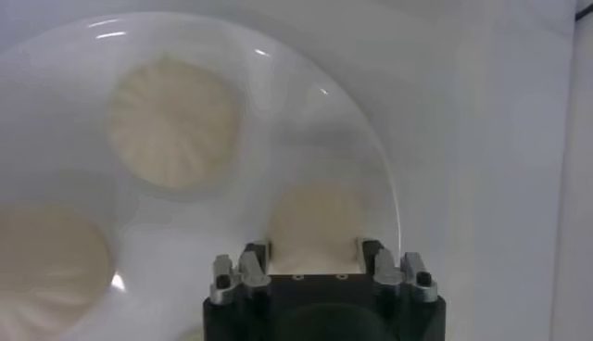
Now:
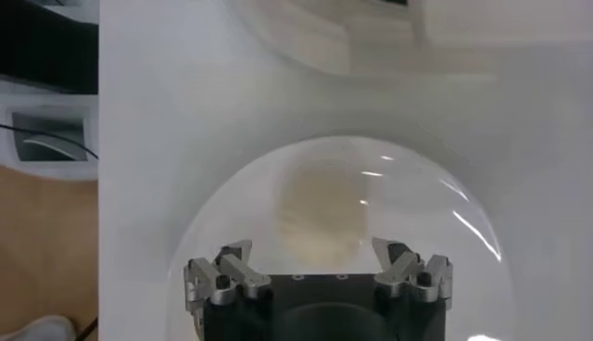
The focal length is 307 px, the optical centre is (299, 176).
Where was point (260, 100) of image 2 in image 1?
out of view
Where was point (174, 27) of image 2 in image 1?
out of view
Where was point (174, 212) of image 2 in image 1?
out of view
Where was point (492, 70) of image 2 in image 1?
out of view
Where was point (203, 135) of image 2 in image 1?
out of view
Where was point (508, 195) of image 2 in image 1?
[415, 138]
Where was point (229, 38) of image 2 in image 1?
out of view
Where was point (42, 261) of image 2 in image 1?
out of view
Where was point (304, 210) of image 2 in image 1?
[157, 115]
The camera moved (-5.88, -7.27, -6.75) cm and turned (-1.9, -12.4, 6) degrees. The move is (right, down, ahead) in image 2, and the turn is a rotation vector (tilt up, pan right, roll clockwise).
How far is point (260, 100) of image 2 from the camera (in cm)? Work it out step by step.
Match in image 1: out of view, so can't triangulate
Depth ≈ 28.9 cm
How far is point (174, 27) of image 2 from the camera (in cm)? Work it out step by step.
Match in image 1: out of view, so can't triangulate
Depth ≈ 28.3 cm
